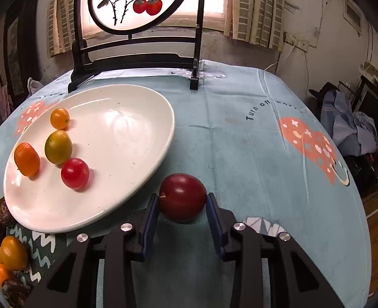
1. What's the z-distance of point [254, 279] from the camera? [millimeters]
41 mm
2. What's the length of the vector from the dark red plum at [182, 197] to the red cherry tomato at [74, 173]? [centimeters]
10 cm
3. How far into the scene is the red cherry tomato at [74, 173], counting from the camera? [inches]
4 in
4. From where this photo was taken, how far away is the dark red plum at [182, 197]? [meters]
0.11 m
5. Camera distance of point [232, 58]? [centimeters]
81 cm
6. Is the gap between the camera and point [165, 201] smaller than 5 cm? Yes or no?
no
